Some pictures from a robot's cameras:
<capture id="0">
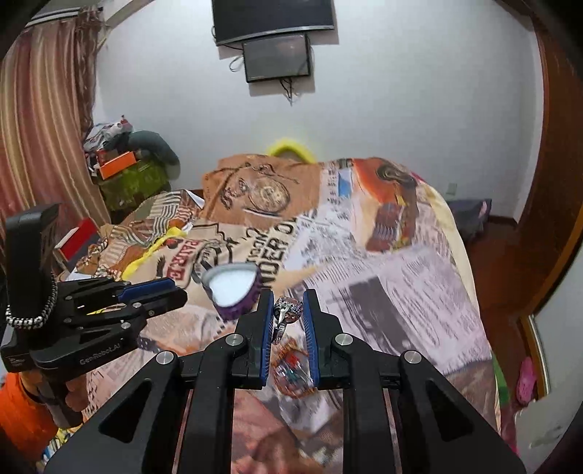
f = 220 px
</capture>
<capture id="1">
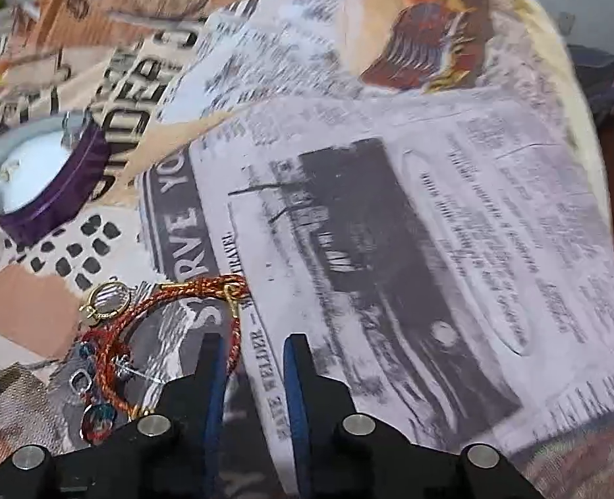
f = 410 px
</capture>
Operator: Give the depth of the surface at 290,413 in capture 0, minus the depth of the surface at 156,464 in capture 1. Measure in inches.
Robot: 3.7 inches
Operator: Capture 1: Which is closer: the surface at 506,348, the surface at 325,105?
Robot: the surface at 506,348
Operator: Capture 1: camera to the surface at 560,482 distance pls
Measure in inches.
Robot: 5.1 inches
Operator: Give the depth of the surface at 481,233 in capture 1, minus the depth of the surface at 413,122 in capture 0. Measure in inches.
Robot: -35.1 inches
